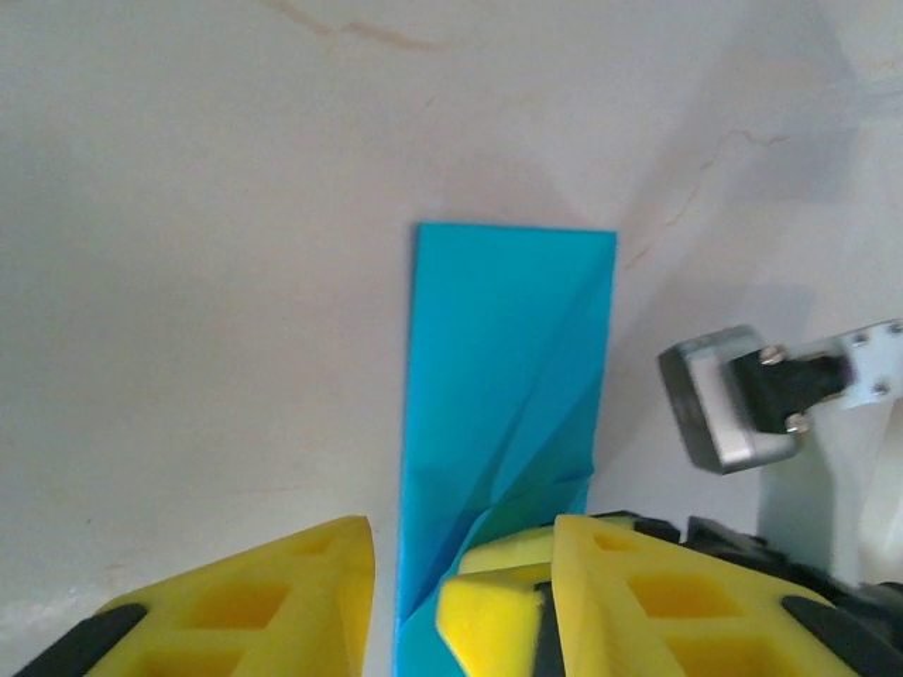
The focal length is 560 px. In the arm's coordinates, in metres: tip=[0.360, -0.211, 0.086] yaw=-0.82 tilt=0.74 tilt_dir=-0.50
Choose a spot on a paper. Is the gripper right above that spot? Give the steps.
Paper: pixel (512, 302)
Going straight down, the gripper lands at: (287, 428)
Gap right in the image: about 0.081 m
Gap up in the image: about 0.023 m
Image right, in the arm's axes = (cos(yaw), sin(yaw)) = (cos(-0.82), sin(-0.82)) = (0.682, -0.731)
Image up, in the arm's axes = (-sin(yaw), cos(yaw)) = (0.731, 0.682)
Move = gap right * image right + gap up * image up = 0.081 * (0.682, -0.731) + 0.023 * (0.731, 0.682) = (0.072, -0.044) m
Target = tip + move = (0.360, -0.211) + (0.072, -0.044) = (0.432, -0.255) m
Distance to move = sqrt(0.072^2 + (-0.044)^2) = 0.084 m
Lined up (within 0.02 m)? 0.084 >= 0.02, so no
